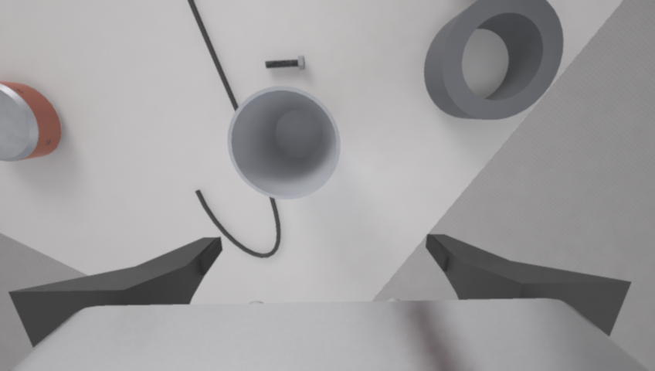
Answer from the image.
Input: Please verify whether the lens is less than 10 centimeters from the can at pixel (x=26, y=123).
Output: no
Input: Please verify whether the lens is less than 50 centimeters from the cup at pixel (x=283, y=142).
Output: yes
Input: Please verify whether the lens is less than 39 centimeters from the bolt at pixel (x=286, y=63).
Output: yes
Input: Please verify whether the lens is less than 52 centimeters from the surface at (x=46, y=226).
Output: yes
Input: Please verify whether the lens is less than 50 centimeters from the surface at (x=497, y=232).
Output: no
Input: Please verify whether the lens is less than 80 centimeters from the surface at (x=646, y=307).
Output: no
